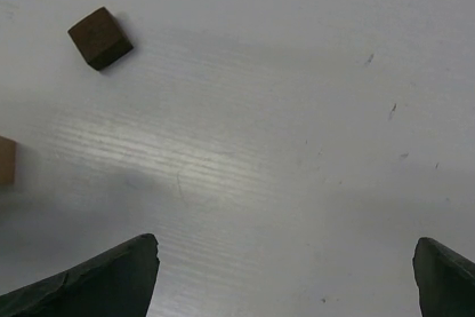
Q: What would you say the width of the dark brown cube located at (x=99, y=38) is?
A) 2.9 cm
B) 5.3 cm
C) 1.6 cm
A: A
